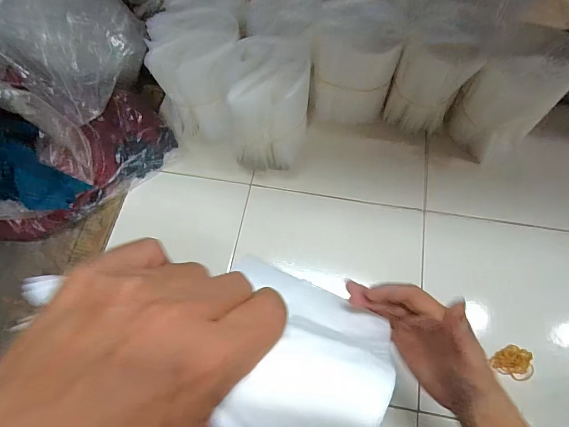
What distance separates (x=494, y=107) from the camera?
540mm

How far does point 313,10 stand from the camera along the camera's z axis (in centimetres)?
55.4

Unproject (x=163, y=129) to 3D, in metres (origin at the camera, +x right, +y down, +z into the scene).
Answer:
(-0.233, -0.161, 0.663)

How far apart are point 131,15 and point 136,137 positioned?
19.3 cm

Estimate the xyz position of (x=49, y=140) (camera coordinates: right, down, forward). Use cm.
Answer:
(-35.5, -11.0, 52.1)

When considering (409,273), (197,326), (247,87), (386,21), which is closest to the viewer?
(197,326)

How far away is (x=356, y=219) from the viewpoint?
0.64 metres

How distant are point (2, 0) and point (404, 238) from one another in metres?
0.70

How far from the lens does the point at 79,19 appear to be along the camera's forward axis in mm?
499

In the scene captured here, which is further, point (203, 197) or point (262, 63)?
point (203, 197)

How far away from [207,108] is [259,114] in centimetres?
9.8

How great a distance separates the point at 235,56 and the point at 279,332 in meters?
0.45

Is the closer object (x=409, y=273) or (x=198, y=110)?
(x=198, y=110)

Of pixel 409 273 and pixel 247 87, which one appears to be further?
pixel 409 273

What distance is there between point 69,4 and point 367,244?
0.60 m

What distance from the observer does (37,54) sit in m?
0.49

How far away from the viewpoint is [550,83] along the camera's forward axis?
1.639 feet

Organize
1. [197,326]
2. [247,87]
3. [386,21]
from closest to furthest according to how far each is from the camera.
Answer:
[197,326] < [247,87] < [386,21]

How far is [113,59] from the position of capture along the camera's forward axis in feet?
1.71

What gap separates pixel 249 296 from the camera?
163mm

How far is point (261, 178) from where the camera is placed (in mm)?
629

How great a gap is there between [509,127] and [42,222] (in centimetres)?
76.9

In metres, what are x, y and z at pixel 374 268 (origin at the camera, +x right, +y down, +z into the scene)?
(0.167, 0.101, 0.643)
